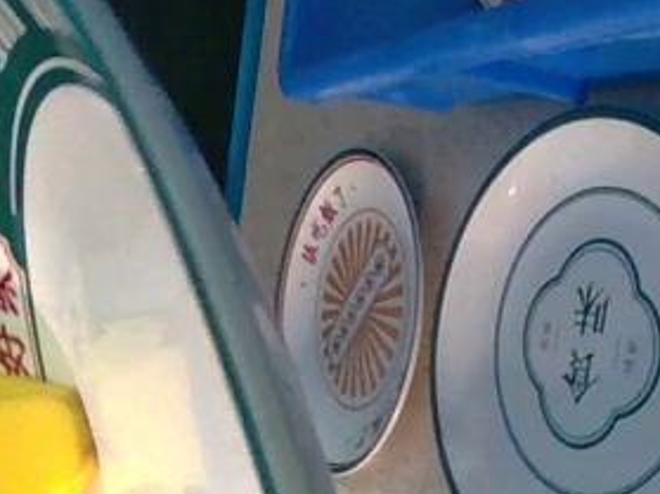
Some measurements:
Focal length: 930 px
Query: Tell me how far it is between the point at <526, 388> and the point at <462, 299>. [cm]
Result: 5.5
Query: i need the depth for the point at <561, 140>
[cm]
Result: 35.6
Query: Is the point at <526, 388> nearer to the point the photo was taken from than the point at <384, 419>? Return a boolean.
Result: true
